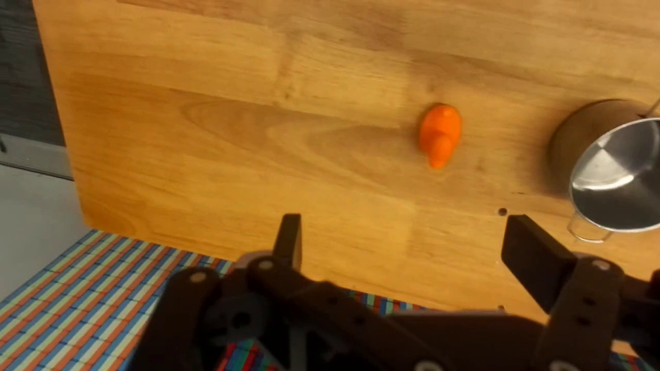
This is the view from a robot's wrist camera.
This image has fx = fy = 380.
How far is the pot at (572, 136) from me, looking through this camera? Answer in a sentence.
Relative to the camera, the pot at (572, 136) sits at a depth of 0.315 metres.

So which is further, the surface at (364, 347) or the surface at (161, 48)? Answer in a sentence.
Between the surface at (364, 347) and the surface at (161, 48), the more distant from the lens is the surface at (161, 48).

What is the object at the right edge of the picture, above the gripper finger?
A silver metal pot

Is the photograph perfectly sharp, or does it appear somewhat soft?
The photograph appears somewhat soft, with limited fine detail.

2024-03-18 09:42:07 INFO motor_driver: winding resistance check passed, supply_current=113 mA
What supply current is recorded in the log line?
113 mA

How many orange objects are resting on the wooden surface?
One

